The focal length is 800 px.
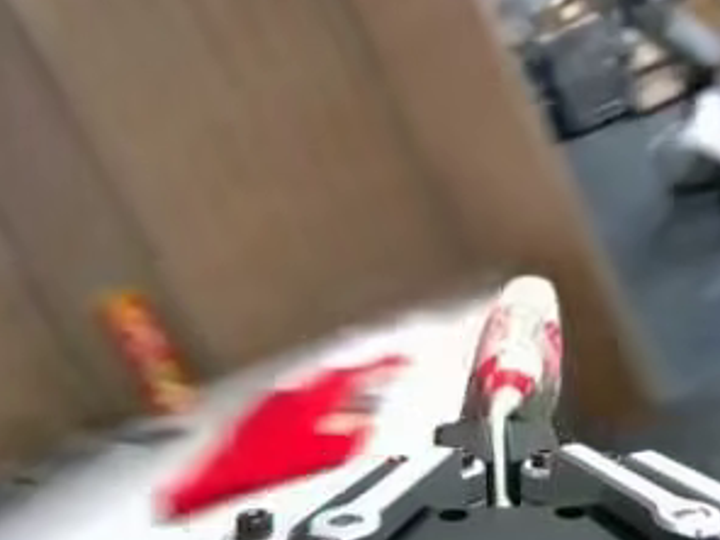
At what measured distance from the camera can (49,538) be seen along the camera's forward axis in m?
1.051

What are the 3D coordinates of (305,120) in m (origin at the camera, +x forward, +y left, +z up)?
(1.417, 0.091, 0.262)

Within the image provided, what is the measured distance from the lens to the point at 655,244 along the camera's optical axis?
3.268 metres

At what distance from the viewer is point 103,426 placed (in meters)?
1.474

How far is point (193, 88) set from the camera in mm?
1393

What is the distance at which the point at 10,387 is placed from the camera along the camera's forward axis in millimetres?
1700

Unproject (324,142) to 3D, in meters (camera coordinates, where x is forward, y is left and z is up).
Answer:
(1.427, 0.058, 0.226)

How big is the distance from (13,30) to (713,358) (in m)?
1.910

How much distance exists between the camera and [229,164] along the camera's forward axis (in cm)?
142.6

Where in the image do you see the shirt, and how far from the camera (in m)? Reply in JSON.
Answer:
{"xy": [288, 439], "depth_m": 0.909}

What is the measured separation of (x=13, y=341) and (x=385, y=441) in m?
1.145

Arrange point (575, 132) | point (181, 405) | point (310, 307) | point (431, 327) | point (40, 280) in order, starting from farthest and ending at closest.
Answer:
1. point (575, 132)
2. point (40, 280)
3. point (310, 307)
4. point (181, 405)
5. point (431, 327)

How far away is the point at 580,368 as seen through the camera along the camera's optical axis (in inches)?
47.11

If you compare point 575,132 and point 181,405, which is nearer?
point 181,405

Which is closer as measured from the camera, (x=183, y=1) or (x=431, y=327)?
(x=431, y=327)

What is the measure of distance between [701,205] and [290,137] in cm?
259.1

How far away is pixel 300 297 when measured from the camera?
4.874ft

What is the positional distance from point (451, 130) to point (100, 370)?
0.865m
